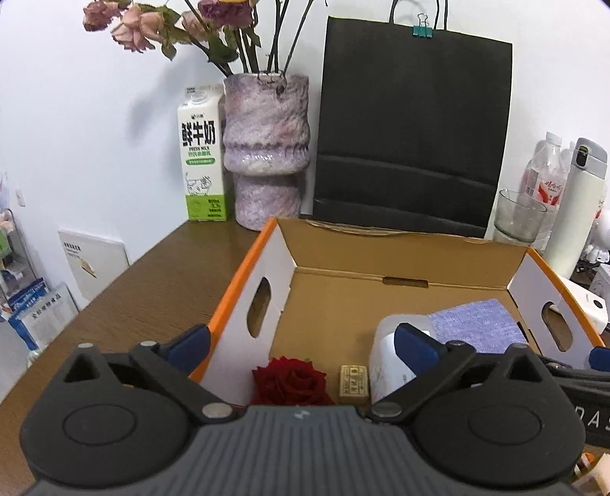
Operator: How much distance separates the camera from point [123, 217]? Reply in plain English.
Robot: Roughly 27.0 inches from the viewpoint.
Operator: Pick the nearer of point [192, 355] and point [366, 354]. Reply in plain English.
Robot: Point [192, 355], it seems.
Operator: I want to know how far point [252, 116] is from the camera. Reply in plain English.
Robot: About 14.1 inches.
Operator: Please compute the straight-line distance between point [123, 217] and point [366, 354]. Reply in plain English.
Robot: Close to 28.9 inches.
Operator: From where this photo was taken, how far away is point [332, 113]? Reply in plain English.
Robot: The camera is 13.8 inches from point [332, 113].
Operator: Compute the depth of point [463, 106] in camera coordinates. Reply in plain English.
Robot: Somewhere near 11.7 inches.
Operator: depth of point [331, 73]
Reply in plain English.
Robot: Its depth is about 12.9 inches.
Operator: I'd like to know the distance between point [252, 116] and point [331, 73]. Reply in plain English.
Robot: About 4.7 inches, straight-line.
